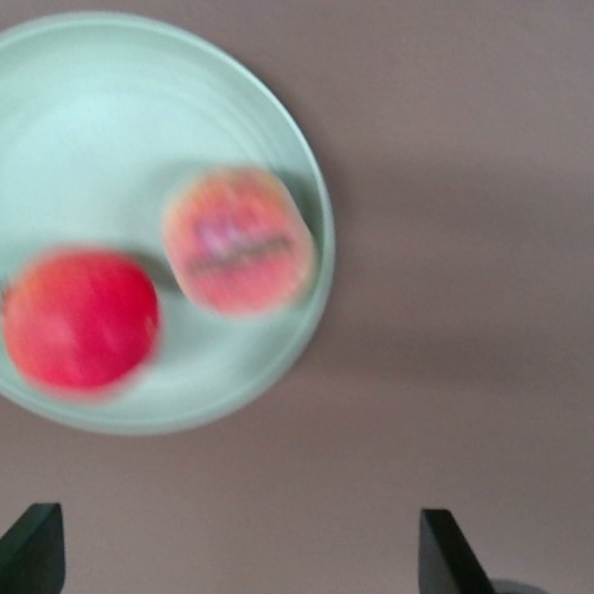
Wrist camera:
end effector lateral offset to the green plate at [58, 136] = 11.0 centimeters left
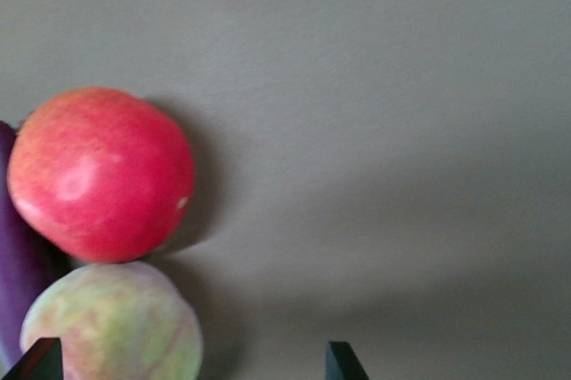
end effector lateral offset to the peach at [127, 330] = 3.0 centimeters left
